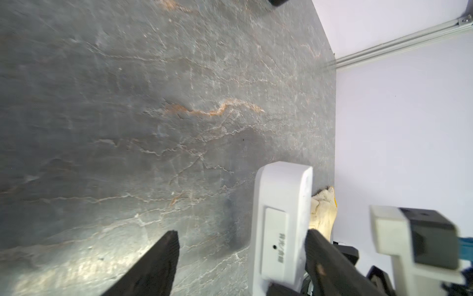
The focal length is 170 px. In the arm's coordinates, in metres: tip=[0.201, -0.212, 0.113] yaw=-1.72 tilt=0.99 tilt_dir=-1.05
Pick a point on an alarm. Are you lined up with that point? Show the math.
Alarm: at (281, 217)
Spot straight below the gripper: (161, 209)
Offset right in the picture ≈ 0.059 m
Offset up in the picture ≈ -0.002 m
Picture right, in the arm's axes = (cos(yaw), sin(yaw)) = (cos(-1.72), sin(-1.72)) = (-0.149, -0.989)
Picture up, in the arm's axes = (-sin(yaw), cos(yaw)) = (0.989, -0.149)
Move = offset right × picture right + offset up × picture up = 0.059 × (-0.149, -0.989) + (-0.002) × (0.989, -0.149) = (-0.011, -0.058) m
Target = tip + move = (0.201, -0.212) + (-0.011, -0.058) = (0.190, -0.270) m
Length of the move = √((-0.011)² + (-0.058)²) = 0.059 m
Lined up (within 0.02 m)? 0.059 ≥ 0.02, so no
